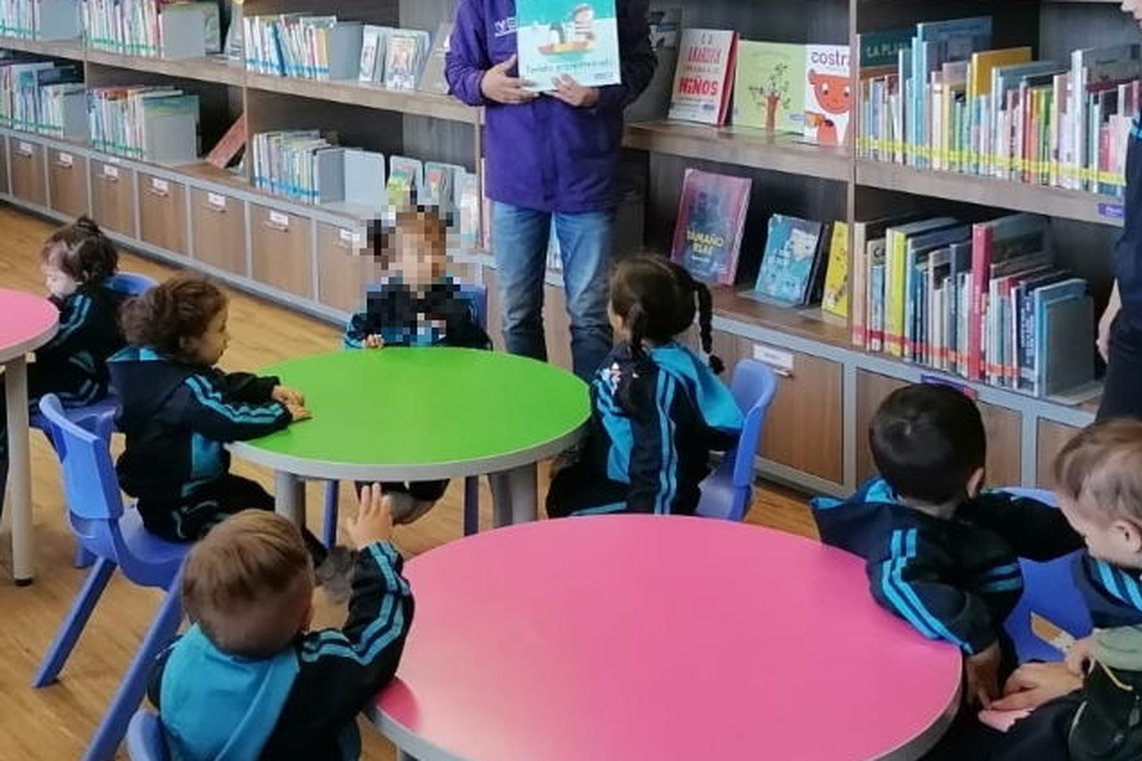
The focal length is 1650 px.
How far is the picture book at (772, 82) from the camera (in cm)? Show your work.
Edges: (776, 42), (776, 134)
True span ≈ 25.0 cm
Apparent span = 134 - 42 = 92 px
Depth = focal length · true span / apparent span = 1650 · 25.0 / 92 = 448.4 cm
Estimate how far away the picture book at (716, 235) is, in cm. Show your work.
Edges: (721, 173), (702, 282)
True span ≈ 31.4 cm
Apparent span = √((721 - 702)² + (282 - 173)²) = 111 px
Depth = focal length · true span / apparent span = 1650 · 31.4 / 111 = 466.8 cm
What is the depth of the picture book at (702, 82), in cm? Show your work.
Edges: (713, 29), (697, 123)
True span ≈ 26.9 cm
Apparent span = √((713 - 697)² + (123 - 29)²) = 95 px
Depth = focal length · true span / apparent span = 1650 · 26.9 / 95 = 467.2 cm
